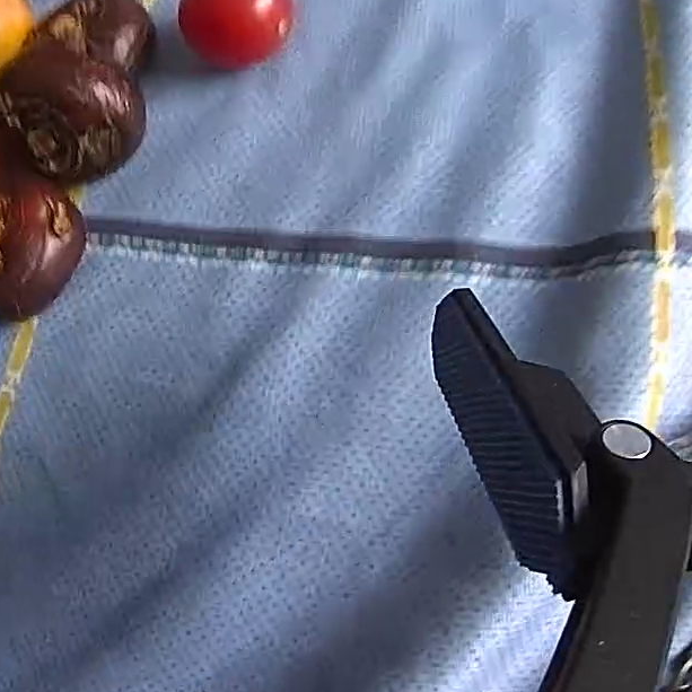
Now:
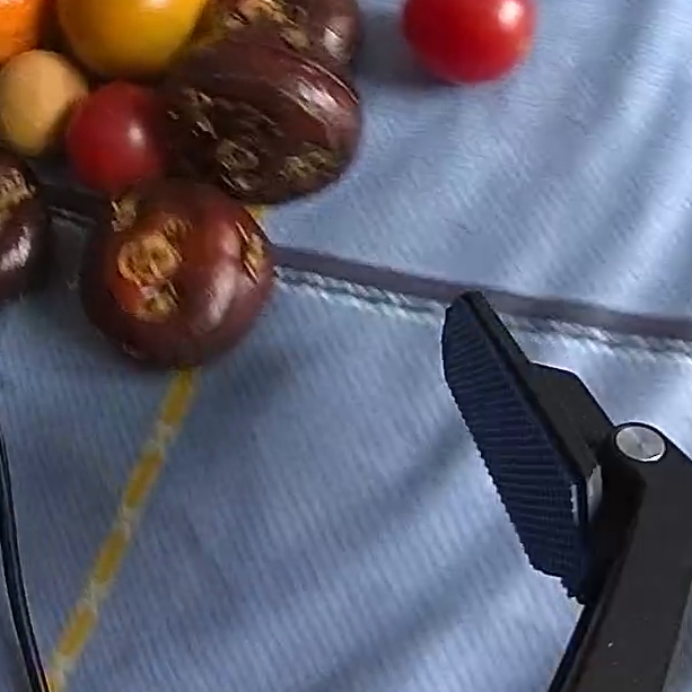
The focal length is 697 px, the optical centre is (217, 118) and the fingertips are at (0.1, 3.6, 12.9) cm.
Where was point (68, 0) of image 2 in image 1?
out of view
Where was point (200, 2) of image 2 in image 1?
[23, 30]
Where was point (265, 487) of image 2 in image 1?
[93, 415]
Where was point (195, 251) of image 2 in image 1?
[14, 220]
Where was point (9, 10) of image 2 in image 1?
out of view
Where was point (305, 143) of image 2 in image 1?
[90, 126]
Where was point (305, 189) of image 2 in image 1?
[102, 165]
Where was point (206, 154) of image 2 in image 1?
[24, 146]
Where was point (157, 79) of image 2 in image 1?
out of view
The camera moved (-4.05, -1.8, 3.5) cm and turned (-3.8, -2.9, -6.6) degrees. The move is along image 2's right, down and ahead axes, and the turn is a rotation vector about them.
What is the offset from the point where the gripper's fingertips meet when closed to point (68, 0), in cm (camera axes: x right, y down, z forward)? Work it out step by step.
In image 1: out of view, so can't triangulate
Depth by eye ≈ 17.1 cm
Right of the camera ≈ -3.8 cm
Down from the camera ≈ -3.0 cm
Offset = (right, down, depth) - fingertips = (-3.8, -3.0, 17.1) - (0.1, 3.6, 12.9) = (-3.9, -6.6, 4.2) cm
Between the fingers? no
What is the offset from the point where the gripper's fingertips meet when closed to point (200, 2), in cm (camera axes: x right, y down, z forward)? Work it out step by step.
In image 1: (23, 30)
Lens distortion: small
Corrected for the turn = (23, 30) rotated by (3.8, 2.9, 6.6) degrees = (72, -36)
Disparity in x = 72 - 200 = -128 px
Pixels from centre = 72 - 217 = -145 px
Depth = (focal length · move right - pixels from centre · move ahead) / disparity = (697 · (-4.05) - (-145) · 3.5) / (-128) = (-2822.85 - (-507.5)) / (-128) = -2315.35 / (-128) = 18.1 cm
Right of the camera = (x - centre x) · depth / focal length = (200 - 217) · 18.1 / 697 = -0.4 cm
Down from the camera = (y - centre y) · depth / focal length = (2 - 118) · 18.1 / 697 = -3.0 cm
Offset = (right, down, depth) - fingertips = (-0.4, -3.0, 18.1) - (0.1, 3.6, 12.9) = (-0.5, -6.6, 5.2) cm
Between the fingers? no
